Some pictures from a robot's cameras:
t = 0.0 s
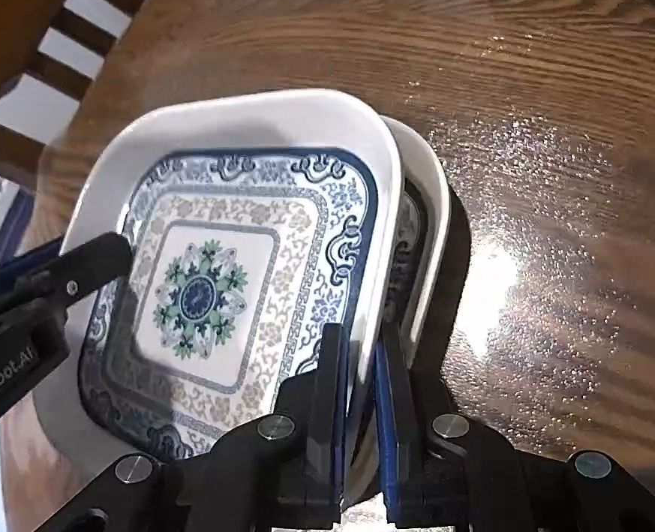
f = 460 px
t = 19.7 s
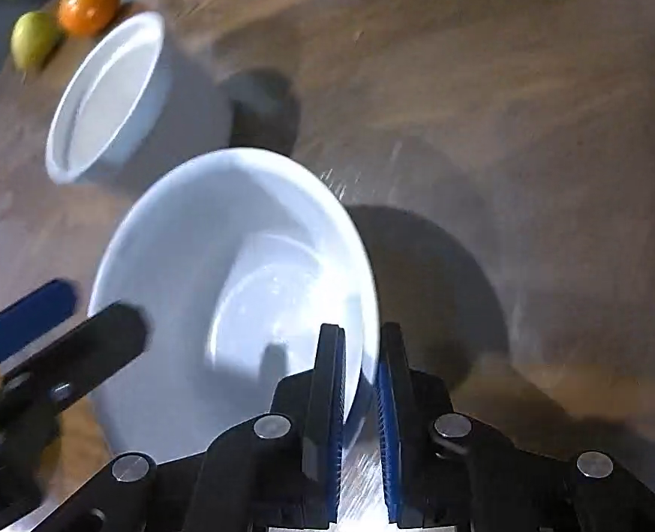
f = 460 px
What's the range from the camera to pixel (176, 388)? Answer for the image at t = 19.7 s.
0.17 m.

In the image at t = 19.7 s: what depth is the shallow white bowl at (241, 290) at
0.18 m.

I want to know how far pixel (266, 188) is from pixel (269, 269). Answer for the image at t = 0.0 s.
0.03 m.

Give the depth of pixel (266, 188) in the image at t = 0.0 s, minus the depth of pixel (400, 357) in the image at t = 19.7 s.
0.06 m.

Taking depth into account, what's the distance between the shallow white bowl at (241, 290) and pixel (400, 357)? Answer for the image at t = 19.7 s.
0.09 m.

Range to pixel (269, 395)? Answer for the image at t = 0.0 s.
0.14 m.

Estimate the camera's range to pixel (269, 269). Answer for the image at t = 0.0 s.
0.15 m.

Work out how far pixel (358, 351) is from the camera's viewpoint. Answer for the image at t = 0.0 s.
0.12 m.

